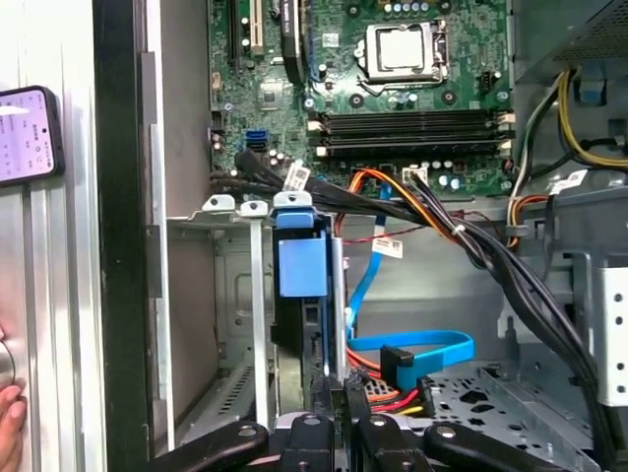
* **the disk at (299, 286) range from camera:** 18 cm
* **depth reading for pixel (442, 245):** 33 cm
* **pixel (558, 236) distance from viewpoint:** 25 cm
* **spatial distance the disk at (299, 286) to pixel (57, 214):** 28 cm
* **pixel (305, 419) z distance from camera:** 11 cm
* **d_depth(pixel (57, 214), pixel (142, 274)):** 18 cm
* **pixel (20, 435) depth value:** 34 cm
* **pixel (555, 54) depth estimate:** 28 cm
